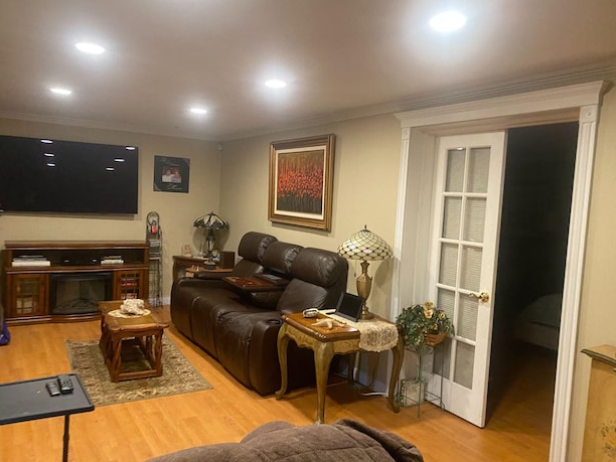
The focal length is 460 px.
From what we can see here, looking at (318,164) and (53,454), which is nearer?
(53,454)

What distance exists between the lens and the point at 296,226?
4767 mm

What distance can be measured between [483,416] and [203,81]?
3.01 meters

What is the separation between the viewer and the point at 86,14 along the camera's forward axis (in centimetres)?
206

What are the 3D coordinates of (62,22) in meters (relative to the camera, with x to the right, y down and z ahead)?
(-1.15, -0.98, 2.17)

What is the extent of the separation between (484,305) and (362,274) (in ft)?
2.89

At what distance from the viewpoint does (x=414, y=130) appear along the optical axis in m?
3.44

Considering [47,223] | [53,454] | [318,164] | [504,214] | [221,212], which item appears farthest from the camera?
[221,212]

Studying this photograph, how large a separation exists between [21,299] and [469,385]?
4587 millimetres

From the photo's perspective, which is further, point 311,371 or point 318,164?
point 318,164

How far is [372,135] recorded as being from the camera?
12.4ft

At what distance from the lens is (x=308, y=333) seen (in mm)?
3093

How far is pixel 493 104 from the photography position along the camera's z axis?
2.88 meters

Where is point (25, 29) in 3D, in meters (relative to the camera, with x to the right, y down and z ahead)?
(-1.40, -1.00, 2.30)

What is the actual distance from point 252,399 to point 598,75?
305cm

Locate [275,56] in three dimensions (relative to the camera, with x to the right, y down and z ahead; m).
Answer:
(-0.18, -0.94, 2.50)

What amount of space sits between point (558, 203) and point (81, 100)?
4654 millimetres

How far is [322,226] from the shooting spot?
4.32m

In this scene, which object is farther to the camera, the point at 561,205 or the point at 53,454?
the point at 561,205

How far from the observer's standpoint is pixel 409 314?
3.32 metres

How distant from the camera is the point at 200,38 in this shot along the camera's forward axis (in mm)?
2265

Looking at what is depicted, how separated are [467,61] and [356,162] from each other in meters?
1.61

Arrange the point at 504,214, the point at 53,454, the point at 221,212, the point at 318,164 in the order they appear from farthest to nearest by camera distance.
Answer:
1. the point at 221,212
2. the point at 318,164
3. the point at 504,214
4. the point at 53,454
